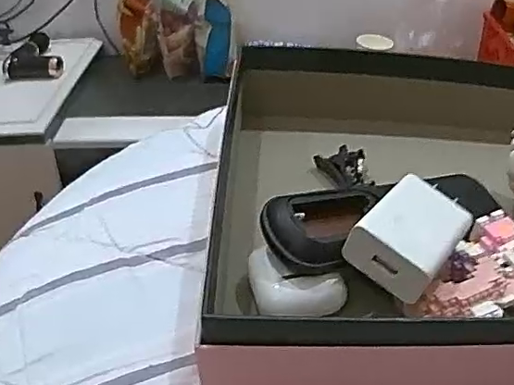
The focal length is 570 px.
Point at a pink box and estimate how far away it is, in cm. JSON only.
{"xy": [423, 116], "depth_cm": 38.9}
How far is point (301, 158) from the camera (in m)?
0.361
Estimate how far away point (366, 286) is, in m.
0.277
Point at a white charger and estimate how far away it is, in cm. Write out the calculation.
Location: (403, 242)
Endpoints: (371, 210), (444, 263)
Span in the image = √((444 − 371)² + (263 − 210)²) = 90 px
True span ≈ 3.9 cm
Distance = focal length × true span ÷ span in the image = 570 × 3.9 ÷ 90 = 24.7 cm
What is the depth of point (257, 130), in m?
0.381
